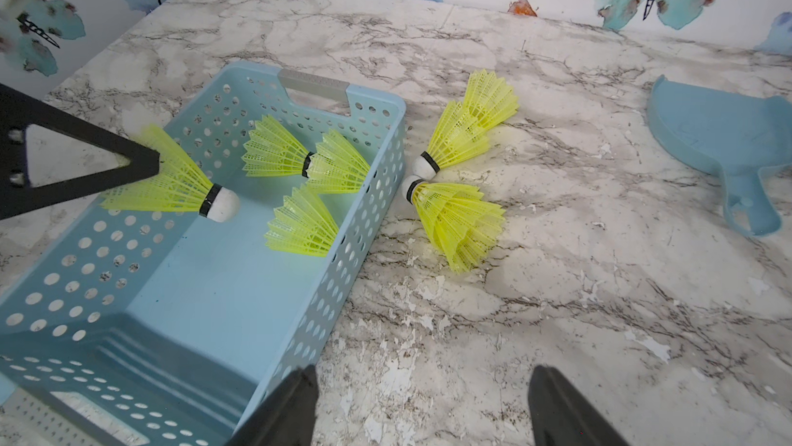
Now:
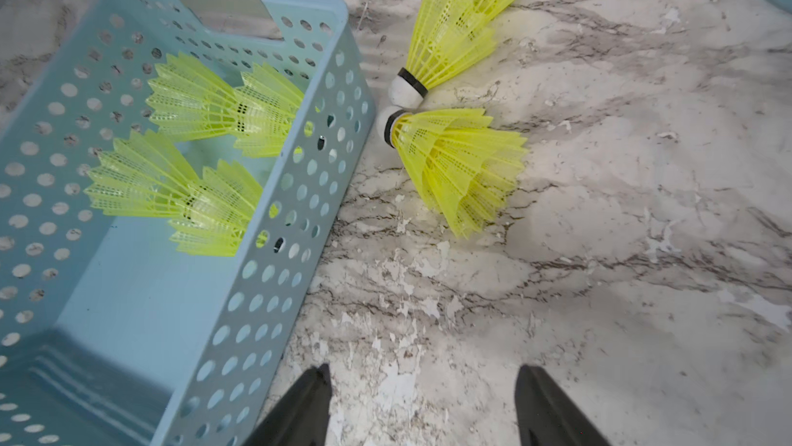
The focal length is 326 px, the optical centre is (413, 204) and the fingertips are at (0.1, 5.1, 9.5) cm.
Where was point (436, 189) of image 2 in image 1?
[442, 235]
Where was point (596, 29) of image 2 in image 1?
[556, 148]
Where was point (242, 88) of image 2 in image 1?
[321, 143]
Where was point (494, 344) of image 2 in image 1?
[471, 353]
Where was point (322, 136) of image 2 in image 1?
[378, 184]
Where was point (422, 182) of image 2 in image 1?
[433, 229]
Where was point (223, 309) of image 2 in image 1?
[309, 303]
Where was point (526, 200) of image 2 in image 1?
[502, 254]
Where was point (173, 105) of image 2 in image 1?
[261, 150]
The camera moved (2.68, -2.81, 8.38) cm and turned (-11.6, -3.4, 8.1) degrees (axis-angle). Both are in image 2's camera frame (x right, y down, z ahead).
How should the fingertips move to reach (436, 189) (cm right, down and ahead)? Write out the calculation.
In image 1: (442, 235)
Lens distortion: small, but non-square pixels can throw off triangulation
Depth by eye: about 18.3 cm
Right of the camera = (x - centre x) * depth / focal length = (436 - 413) * 18.3 / 326 = 1.3 cm
Down from the camera = (y - centre y) * depth / focal length = (189 - 204) * 18.3 / 326 = -0.8 cm
Offset = (right, down, depth) - fingertips = (1.3, -0.8, 18.3) - (0.1, 5.1, 9.5) = (1.2, -5.9, 8.8) cm
Is that point where the fingertips would close? no
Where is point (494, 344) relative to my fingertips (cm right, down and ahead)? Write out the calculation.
In image 1: (471, 353)
Lens distortion: small
Without the rotation = (471, 353) rotated by (11.6, 3.4, -8.1) degrees = (502, 270)
Disparity in y = 270 - 344 = -74 px
Pixels from centre = 270 - 204 = 66 px
Depth = (focal length * move down - pixels from centre * move ahead) / disparity = (326 * (-2.81) - 66 * 8.38) / (-74) = (-916.06 - 553.08) / (-74) = -1469.14 / (-74) = 19.9 cm
Right of the camera: about 4.9 cm
Down from the camera: about 8.0 cm
Offset = (right, down, depth) - fingertips = (4.9, 8.0, 19.9) - (0.1, 5.1, 9.5) = (4.8, 2.9, 10.4) cm
Is that point where the fingertips would close? no
